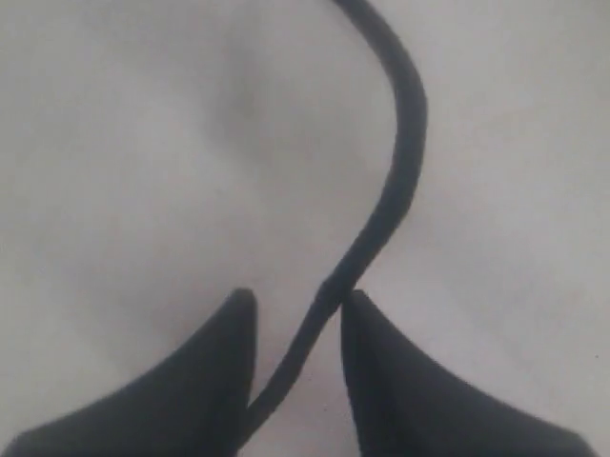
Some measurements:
- What distance is pixel (x=592, y=220) from the camera at? I need it in cm. Tell me briefly.
- Estimated at 16.9 cm.
- Please tell me the depth of pixel (x=598, y=275) as seen from the camera. I need it in cm. Tell me briefly.
- Close to 17.2 cm.
- depth of pixel (x=451, y=136)
I need it in cm. Tell me briefly.
- Looks like 16.4 cm.
- Pixel (x=327, y=22) from pixel (x=598, y=275), distance? I need it in cm. Tell me briefly.
- They're about 13.3 cm apart.
- What's the depth of pixel (x=327, y=22) in this frame? I need it in cm. Tell me briefly.
- I'd estimate 15.9 cm.
- What's the distance from my viewpoint to pixel (x=324, y=334)? I need it in cm. Tell me briefly.
- Approximately 17.3 cm.
- What's the depth to pixel (x=77, y=48)? I need it in cm. Tell me briefly.
- That's 16.1 cm.
